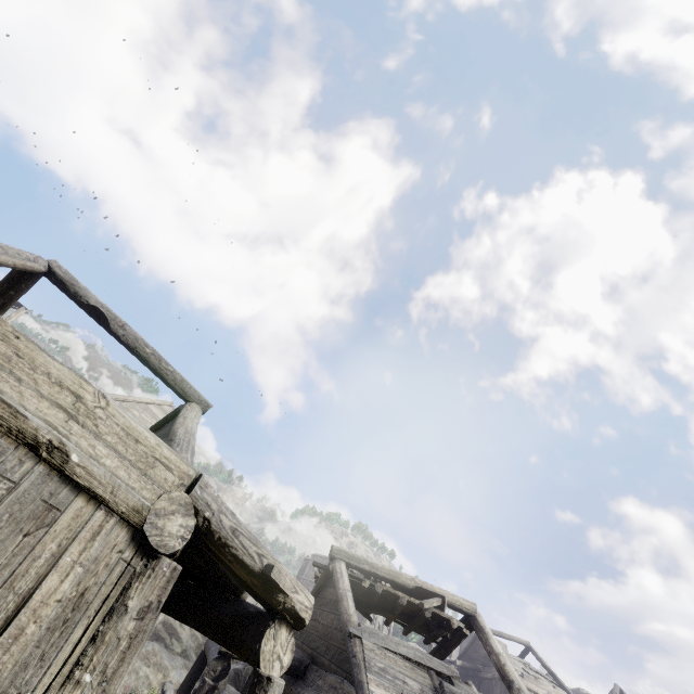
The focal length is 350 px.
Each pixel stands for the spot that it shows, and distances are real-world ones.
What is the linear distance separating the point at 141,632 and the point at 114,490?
4.52ft

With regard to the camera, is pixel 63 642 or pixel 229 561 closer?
pixel 63 642

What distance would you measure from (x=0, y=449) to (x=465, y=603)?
1296 centimetres

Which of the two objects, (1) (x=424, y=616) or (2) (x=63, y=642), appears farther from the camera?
(1) (x=424, y=616)

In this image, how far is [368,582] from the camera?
10.4 m

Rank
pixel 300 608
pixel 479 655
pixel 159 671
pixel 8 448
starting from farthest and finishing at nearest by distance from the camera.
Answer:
pixel 479 655 → pixel 159 671 → pixel 300 608 → pixel 8 448

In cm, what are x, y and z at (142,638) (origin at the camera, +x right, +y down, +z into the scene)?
(-201, 286, 341)

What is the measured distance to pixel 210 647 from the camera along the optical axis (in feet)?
34.9

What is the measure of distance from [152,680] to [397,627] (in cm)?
4357

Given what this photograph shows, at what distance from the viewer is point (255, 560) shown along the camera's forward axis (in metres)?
4.37

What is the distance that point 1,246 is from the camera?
6.32 m

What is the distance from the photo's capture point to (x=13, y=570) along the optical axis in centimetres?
302

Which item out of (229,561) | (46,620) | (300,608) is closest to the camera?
(46,620)

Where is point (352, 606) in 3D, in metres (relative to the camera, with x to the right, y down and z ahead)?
(0.15, 6.72, 8.98)

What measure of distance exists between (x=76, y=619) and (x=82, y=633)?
14 centimetres

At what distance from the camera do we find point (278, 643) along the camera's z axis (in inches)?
175

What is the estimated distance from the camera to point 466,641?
44.4 m

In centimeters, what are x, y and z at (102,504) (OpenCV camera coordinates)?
(-253, 163, 359)

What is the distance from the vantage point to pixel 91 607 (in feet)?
10.7

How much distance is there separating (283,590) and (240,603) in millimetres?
1467

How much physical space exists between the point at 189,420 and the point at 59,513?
384 cm

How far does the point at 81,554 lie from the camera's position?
3.31 meters
